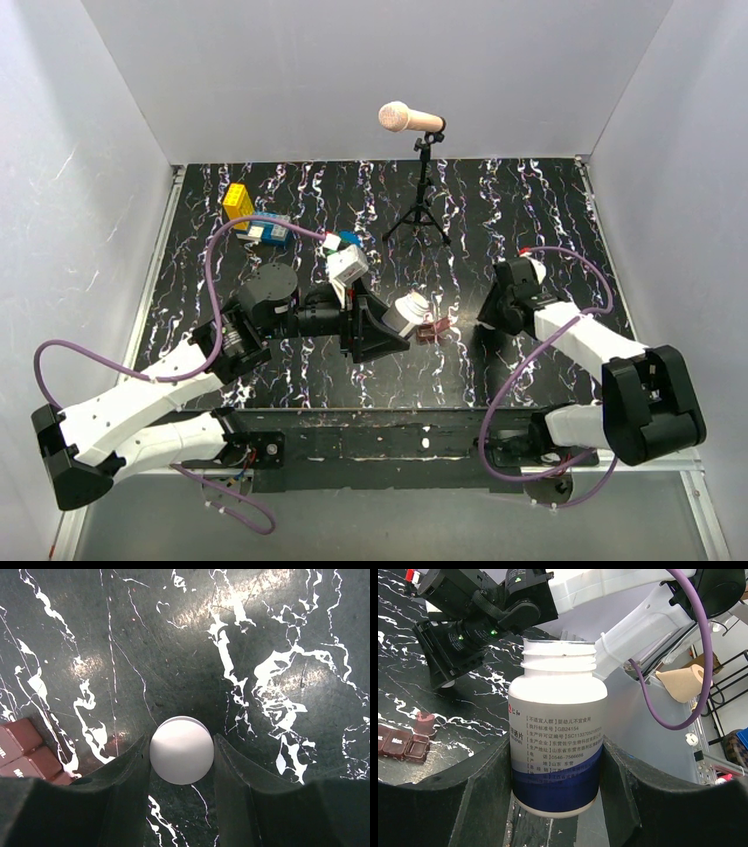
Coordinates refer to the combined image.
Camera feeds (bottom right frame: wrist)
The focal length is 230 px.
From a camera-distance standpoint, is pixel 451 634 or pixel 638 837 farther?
pixel 451 634

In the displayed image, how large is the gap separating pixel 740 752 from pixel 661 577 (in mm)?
1057

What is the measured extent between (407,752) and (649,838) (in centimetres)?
40.5

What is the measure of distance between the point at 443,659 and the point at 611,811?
1.198 feet

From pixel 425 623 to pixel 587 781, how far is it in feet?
1.20

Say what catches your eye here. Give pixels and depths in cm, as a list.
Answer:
- upright white bottle (557, 724): 9.8 cm
- box (403, 742): 36.4 cm

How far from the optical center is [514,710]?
0.347 ft

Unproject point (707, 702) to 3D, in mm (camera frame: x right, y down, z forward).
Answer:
(1648, -75, 2478)

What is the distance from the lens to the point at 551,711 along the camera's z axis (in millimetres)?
95

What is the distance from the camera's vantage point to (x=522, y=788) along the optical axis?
11.3cm

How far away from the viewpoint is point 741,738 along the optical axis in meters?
1.04

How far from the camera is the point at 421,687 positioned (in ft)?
1.47

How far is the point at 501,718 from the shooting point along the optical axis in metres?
0.49

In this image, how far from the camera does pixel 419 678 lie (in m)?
0.45

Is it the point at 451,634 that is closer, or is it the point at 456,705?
the point at 451,634

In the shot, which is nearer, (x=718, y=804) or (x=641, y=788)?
(x=718, y=804)

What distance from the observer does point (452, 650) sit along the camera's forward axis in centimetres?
36.3

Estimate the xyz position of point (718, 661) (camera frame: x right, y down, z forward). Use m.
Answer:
(1.790, -0.548, 2.503)
